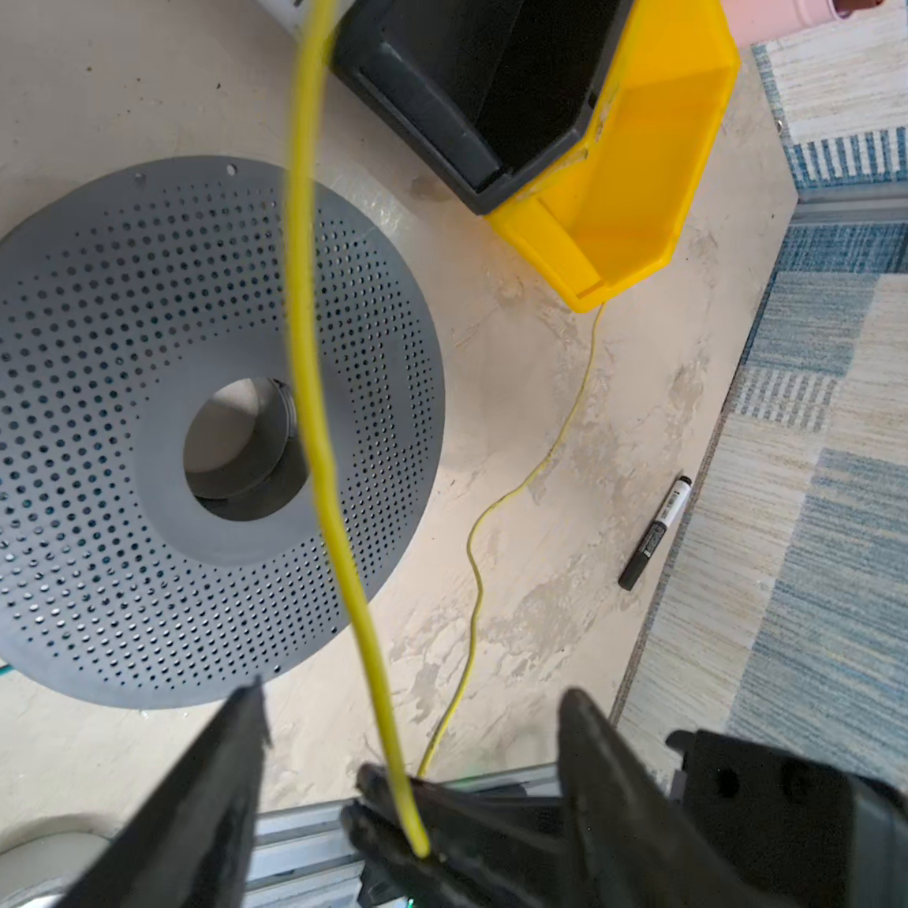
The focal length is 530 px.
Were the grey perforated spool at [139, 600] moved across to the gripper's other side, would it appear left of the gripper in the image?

No

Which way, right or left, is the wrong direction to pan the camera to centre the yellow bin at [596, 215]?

Left

